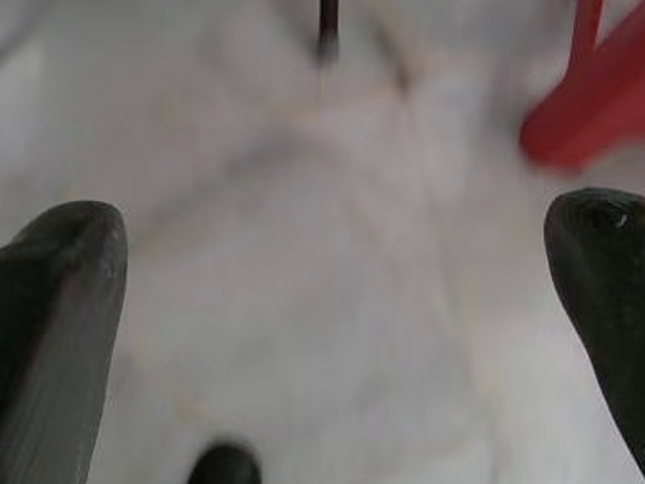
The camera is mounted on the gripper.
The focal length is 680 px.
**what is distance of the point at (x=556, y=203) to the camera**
About 4.0 in.

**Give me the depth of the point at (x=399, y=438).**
About 26.9 in.

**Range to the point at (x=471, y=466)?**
About 26.9 in.

